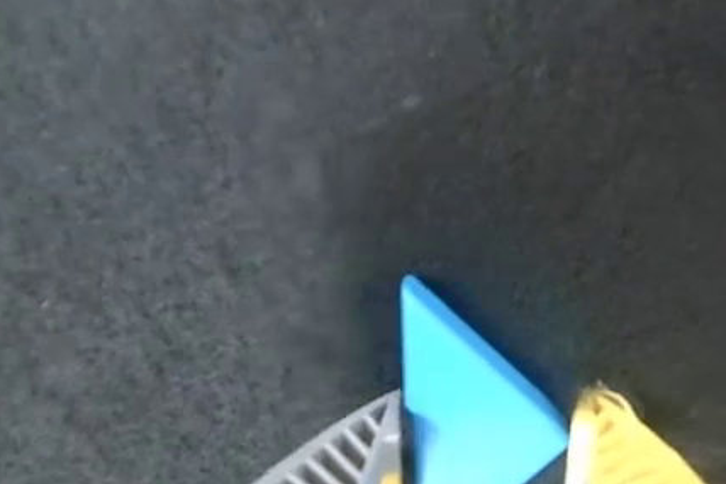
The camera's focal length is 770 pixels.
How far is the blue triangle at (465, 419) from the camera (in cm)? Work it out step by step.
Physical span ~ 2.1 cm
Edge pixels: (407, 423), (557, 415)
Span in the image = sqrt((557 - 407)**2 + (423 - 415)**2) = 150 px
Depth = focal length * physical span / span in the image = 770 * 2.1 / 150 = 10.8 cm
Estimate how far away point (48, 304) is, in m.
0.100
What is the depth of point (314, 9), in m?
0.086
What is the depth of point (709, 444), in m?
0.108
